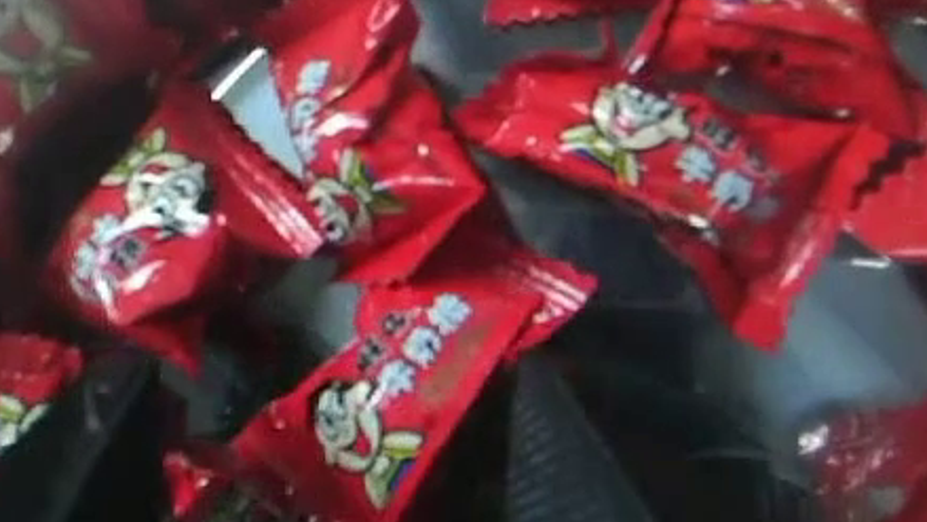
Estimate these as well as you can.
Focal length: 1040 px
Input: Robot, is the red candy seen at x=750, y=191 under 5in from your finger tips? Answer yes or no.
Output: Yes.
